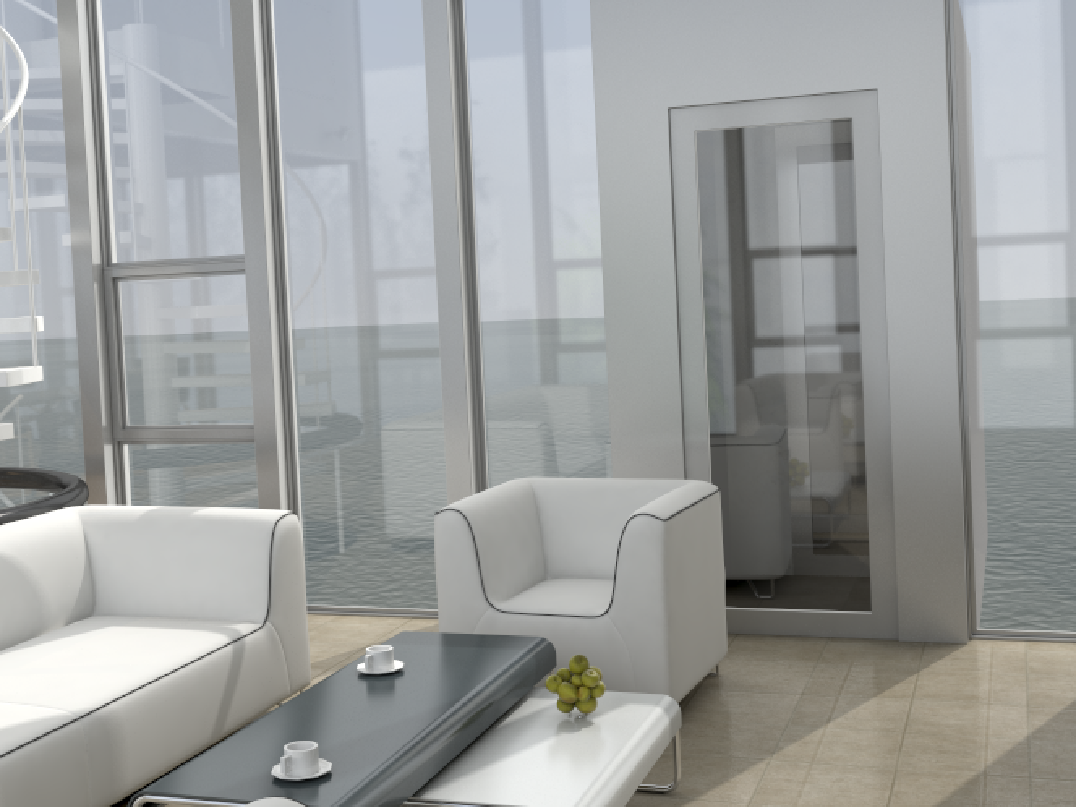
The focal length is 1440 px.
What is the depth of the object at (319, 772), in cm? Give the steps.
Edges: (271, 769), (331, 770)
True size ~ 13.3 cm
Size in the image = sqrt((331 - 271)**2 + (770 - 769)**2) = 60 px
Depth = focal length * true size / size in the image = 1440 * 13.3 / 60 = 319.2 cm
